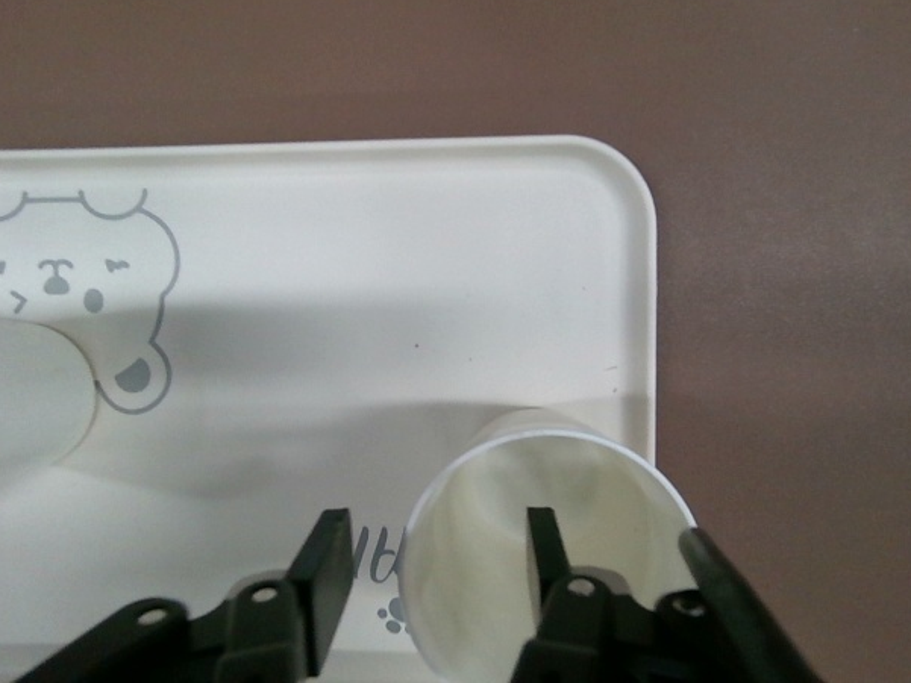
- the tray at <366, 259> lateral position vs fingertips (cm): 3.1 to the left
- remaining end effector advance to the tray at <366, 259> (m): 0.073
